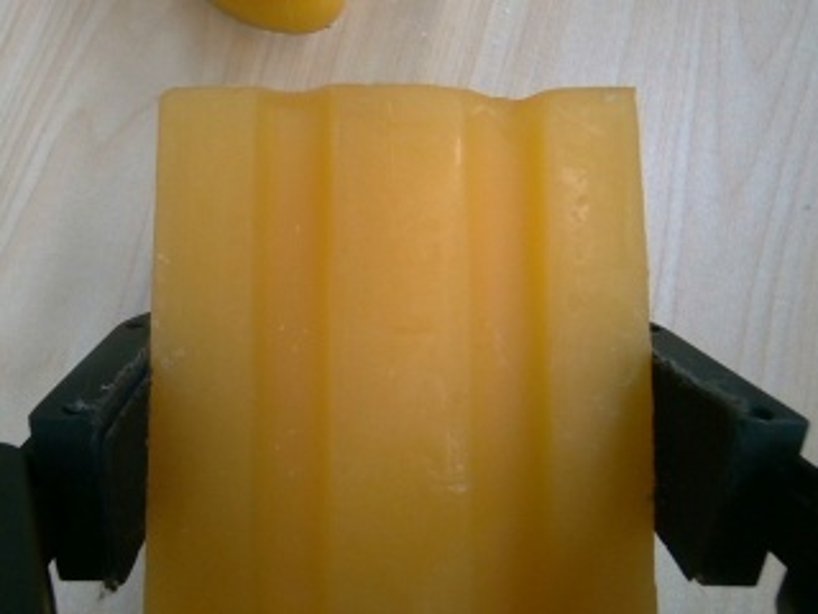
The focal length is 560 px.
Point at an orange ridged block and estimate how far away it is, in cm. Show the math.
Position in the image: (394, 346)
Endpoints: (152, 349), (648, 349)
Apparent size = 648 - 152 = 496 px
Actual size ≈ 6.7 cm
Distance = focal length · actual size / apparent size = 560 · 6.7 / 496 = 7.6 cm
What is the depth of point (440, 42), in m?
0.166
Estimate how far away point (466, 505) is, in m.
0.072
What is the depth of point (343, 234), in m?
0.073
